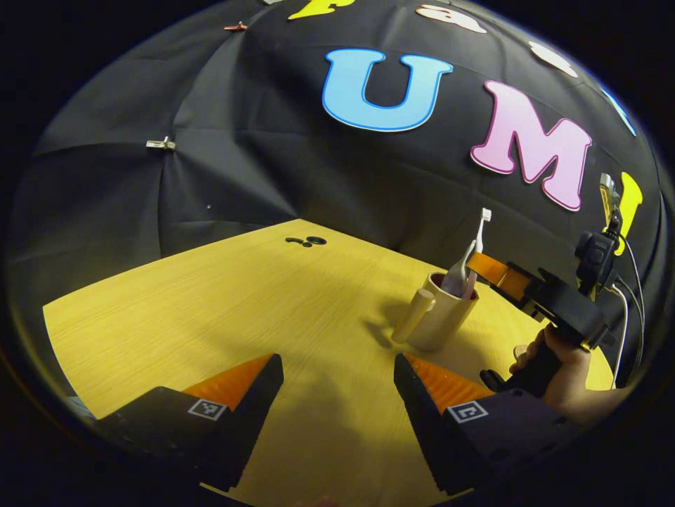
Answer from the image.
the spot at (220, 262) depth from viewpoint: 357 millimeters
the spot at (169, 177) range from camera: 510 millimeters
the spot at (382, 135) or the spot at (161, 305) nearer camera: the spot at (161, 305)
